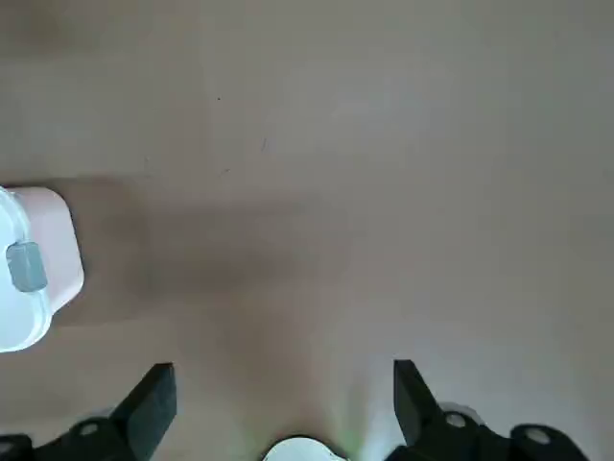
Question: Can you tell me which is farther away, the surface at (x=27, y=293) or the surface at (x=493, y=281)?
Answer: surface at (x=493, y=281)

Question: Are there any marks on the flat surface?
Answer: Yes, there are a few tiny dark specks on it, towards the upper left.

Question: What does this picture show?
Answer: A mostly bare, smooth greyish-beige surface with a pale plastic container partly in view at the left, two black gripper fingers at the bottom, and a white rounded shape between them.

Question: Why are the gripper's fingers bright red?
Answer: They aren't red; the gripper's fingers are black.

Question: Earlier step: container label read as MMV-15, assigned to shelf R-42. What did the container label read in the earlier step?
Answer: The container label read MMV-15.

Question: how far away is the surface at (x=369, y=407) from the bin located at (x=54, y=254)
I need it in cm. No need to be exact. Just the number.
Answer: 59

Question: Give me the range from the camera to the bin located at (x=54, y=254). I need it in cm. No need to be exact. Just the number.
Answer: 54

